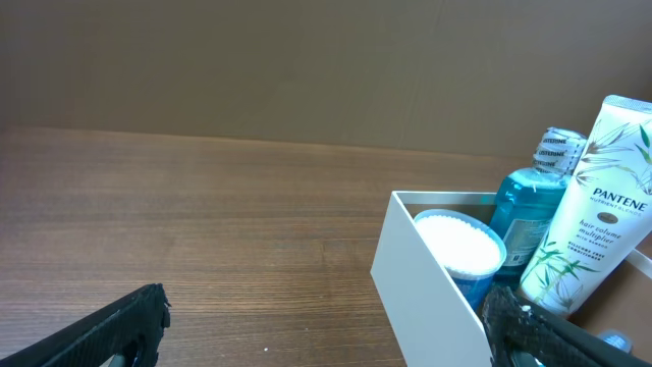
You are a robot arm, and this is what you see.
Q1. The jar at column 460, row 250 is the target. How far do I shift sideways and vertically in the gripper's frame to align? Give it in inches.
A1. Go 4.5 in right and 3.9 in down.

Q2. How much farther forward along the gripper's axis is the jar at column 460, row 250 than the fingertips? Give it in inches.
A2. About 6.1 in.

